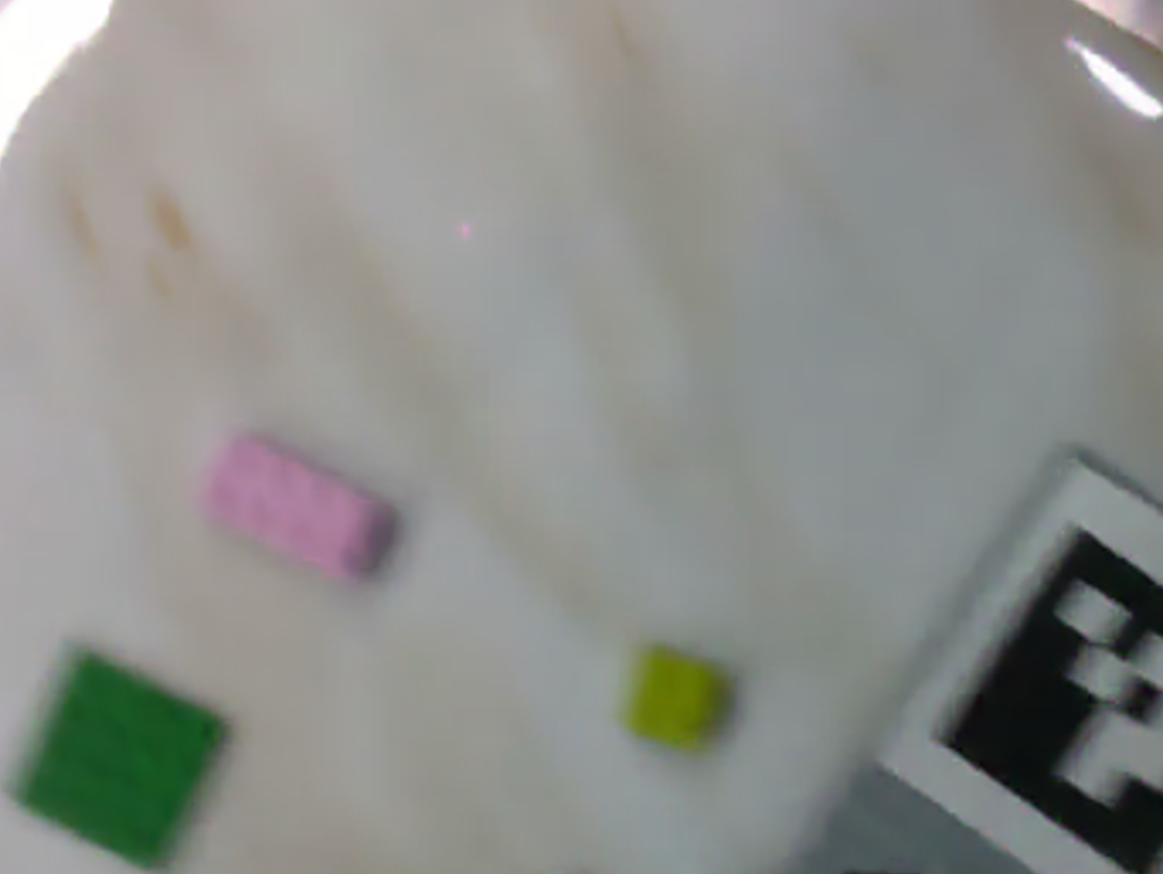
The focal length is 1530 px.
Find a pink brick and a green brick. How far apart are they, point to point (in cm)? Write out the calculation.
Pink brick: at (277, 501), depth ≈ 29.8 cm
Green brick: at (127, 749), depth ≈ 30.4 cm
Gap across the image ≈ 5.8 cm
Depth gap = 30.4 - 29.8 = 0.6 cm
Distance = √(gap across the image² + depth gap²) = √(5.8² + 0.6²) = 5.8 cm
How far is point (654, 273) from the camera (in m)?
0.30
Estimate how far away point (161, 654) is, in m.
0.30
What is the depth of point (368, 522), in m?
0.30
